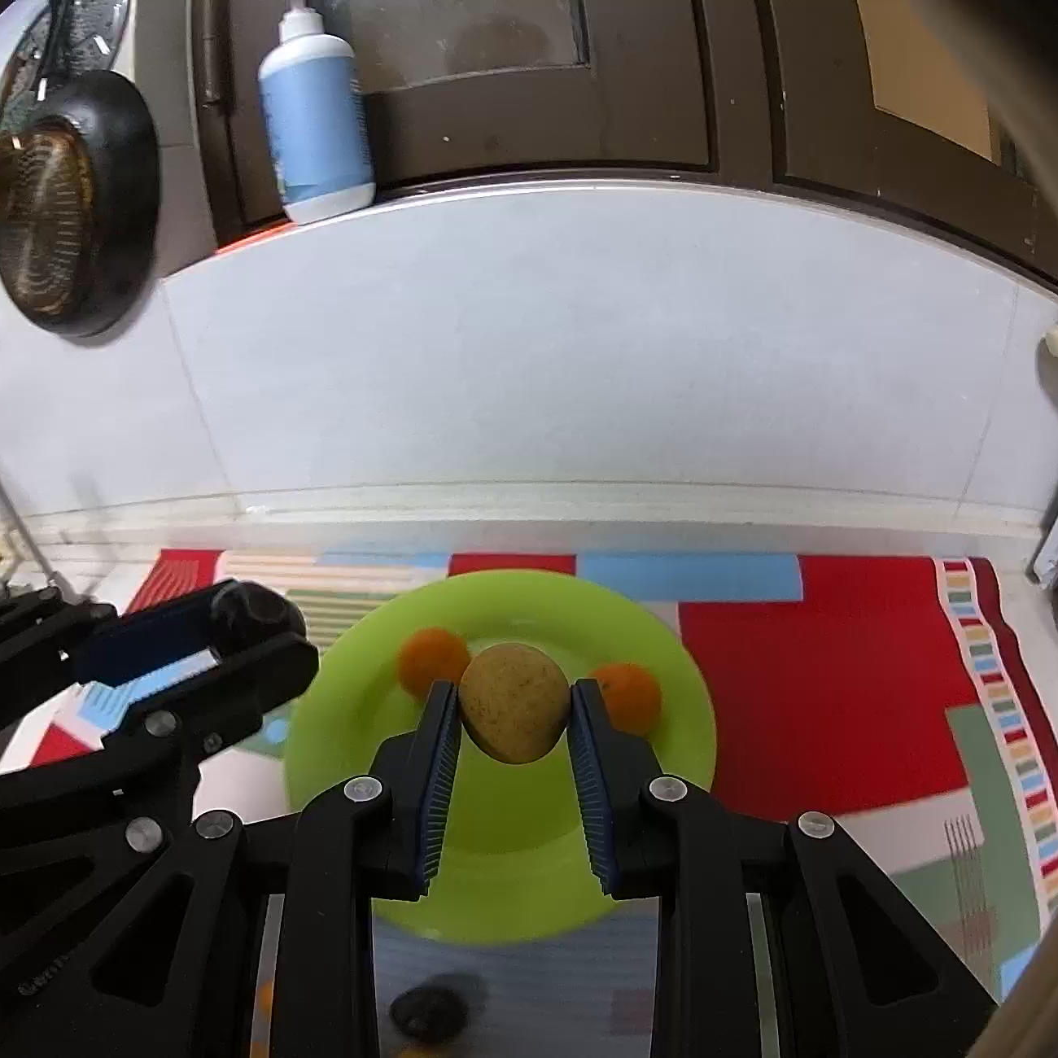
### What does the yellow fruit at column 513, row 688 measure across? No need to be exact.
Approximately 25 millimeters.

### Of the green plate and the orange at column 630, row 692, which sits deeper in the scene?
The orange.

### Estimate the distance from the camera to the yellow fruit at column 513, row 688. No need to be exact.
Approximately 108 millimeters.

